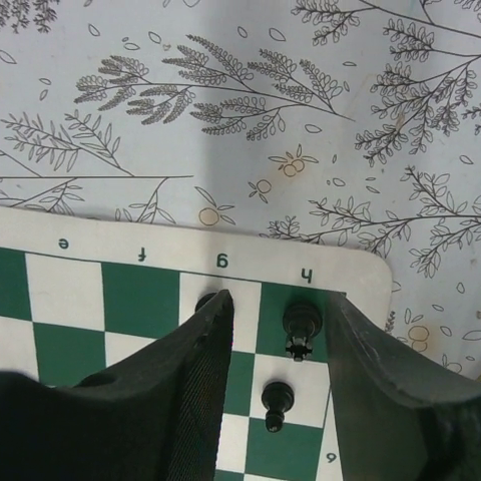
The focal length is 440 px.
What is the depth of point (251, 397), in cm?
21.2
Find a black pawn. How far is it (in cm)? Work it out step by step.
Position in the image: (278, 402)
Endpoints: (278, 381), (278, 431)
Span in the image = 431 − 381 = 50 px
Physical span ≈ 2.4 cm
Distance from the camera = focal length × physical span ÷ span in the image = 440 × 2.4 ÷ 50 = 21.1 cm
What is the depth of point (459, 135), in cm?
16.6
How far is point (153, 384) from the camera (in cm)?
6.8
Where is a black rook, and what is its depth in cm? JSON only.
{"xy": [302, 325], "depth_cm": 18.4}
